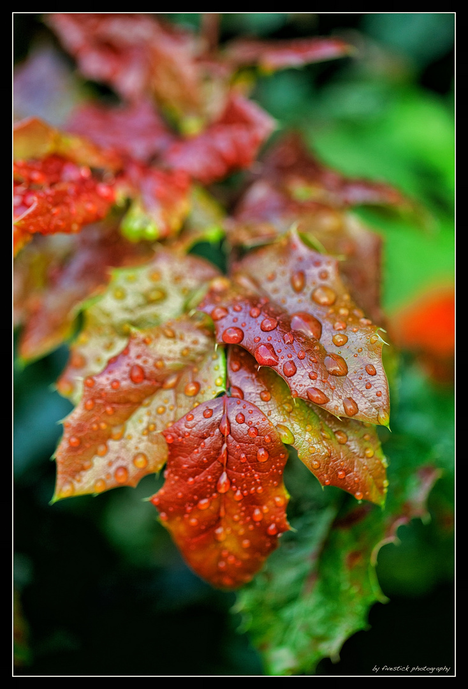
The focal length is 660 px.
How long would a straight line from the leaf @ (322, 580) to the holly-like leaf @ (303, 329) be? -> approx. 7.8 centimeters
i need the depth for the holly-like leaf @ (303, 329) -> approx. 15.8 centimeters
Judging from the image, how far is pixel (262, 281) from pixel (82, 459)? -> approx. 6.5 centimeters
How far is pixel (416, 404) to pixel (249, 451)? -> approx. 10.5 centimeters
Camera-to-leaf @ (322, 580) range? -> approx. 18.8 centimeters
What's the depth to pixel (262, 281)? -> approx. 17.6 centimeters
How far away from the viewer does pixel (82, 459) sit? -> approx. 16.4 centimeters
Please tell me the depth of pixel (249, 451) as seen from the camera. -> approx. 15.4 centimeters
